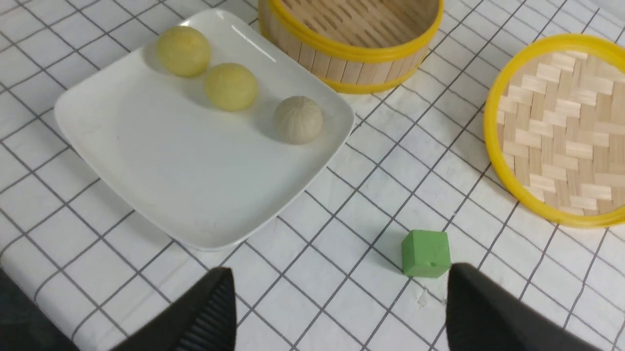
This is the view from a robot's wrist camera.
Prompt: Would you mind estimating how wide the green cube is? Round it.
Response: 0.04 meters

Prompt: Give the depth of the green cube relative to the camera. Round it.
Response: 0.39 meters

